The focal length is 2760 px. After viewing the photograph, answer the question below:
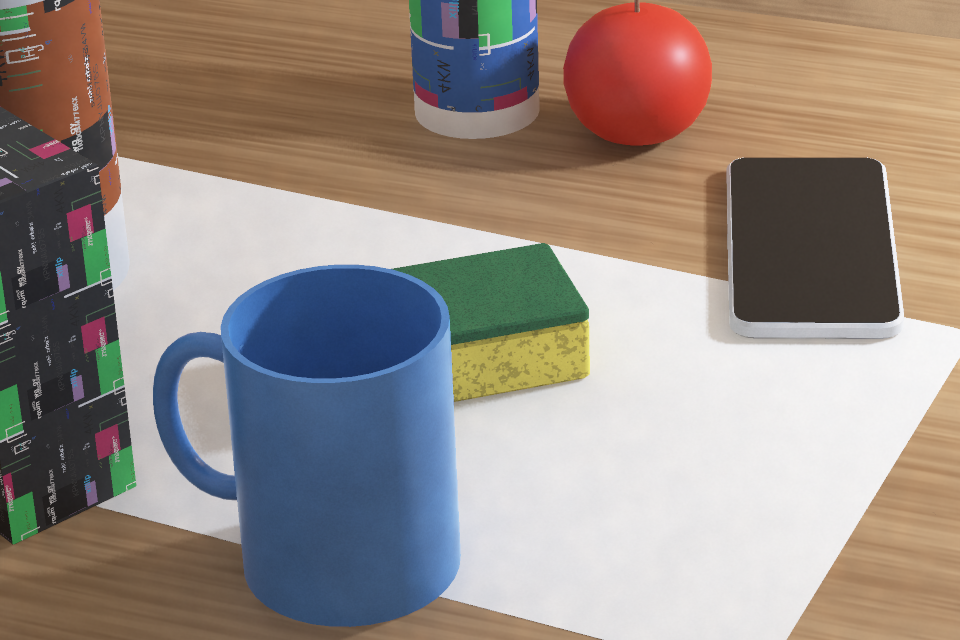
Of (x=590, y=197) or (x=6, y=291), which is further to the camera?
(x=590, y=197)

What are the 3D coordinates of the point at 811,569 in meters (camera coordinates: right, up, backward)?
(0.130, -0.098, -1.084)

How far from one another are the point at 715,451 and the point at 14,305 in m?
0.298

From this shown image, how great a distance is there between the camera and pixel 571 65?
1.373 metres

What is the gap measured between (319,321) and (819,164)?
36.0 centimetres

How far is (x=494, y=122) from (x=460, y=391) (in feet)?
0.821

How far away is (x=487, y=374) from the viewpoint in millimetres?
1192

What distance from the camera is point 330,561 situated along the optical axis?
104.7cm

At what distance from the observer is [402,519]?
1045 millimetres

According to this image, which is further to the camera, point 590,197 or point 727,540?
point 590,197

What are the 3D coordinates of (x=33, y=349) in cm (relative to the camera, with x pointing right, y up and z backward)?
(-17.5, -1.2, -108.4)

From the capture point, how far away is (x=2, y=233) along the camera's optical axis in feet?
3.453

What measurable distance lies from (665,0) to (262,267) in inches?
16.05

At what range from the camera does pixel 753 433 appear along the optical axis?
3.831 feet

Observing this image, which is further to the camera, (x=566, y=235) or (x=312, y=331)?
(x=566, y=235)

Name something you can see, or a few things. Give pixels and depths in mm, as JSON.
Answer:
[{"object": "phone", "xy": [811, 249], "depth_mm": 1283}]

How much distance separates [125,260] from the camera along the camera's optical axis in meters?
1.298

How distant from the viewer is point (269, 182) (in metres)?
1.376
